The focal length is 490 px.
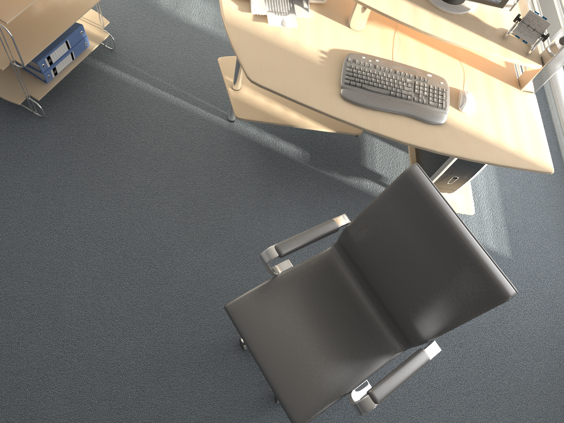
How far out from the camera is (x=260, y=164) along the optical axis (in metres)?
2.64

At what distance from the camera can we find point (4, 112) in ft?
8.16

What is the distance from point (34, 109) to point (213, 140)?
3.01ft

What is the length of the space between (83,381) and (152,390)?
28 centimetres

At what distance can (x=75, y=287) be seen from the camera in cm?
219

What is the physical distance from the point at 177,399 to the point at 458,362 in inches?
52.8

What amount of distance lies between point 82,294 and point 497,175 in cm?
237

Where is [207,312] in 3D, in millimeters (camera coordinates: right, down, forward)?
(-342, 466, 2253)

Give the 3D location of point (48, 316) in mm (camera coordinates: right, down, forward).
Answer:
(-1012, 455, 2118)

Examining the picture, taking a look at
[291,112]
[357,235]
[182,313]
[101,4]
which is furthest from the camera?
[101,4]

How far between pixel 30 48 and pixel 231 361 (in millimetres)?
1686

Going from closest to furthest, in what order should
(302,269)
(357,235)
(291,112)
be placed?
(357,235) → (302,269) → (291,112)

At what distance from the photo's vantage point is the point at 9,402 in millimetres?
1956

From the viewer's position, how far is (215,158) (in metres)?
2.60

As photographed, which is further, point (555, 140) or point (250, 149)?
point (555, 140)

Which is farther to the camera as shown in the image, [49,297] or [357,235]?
[49,297]

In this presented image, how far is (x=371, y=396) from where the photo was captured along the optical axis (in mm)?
1456

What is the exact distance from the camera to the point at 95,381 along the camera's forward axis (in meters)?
2.05

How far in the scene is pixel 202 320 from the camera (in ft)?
7.32

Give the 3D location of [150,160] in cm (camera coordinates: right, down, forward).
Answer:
(-68, -26, 253)

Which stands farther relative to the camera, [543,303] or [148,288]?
[543,303]

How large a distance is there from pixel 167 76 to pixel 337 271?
1.58m

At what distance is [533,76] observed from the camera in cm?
212
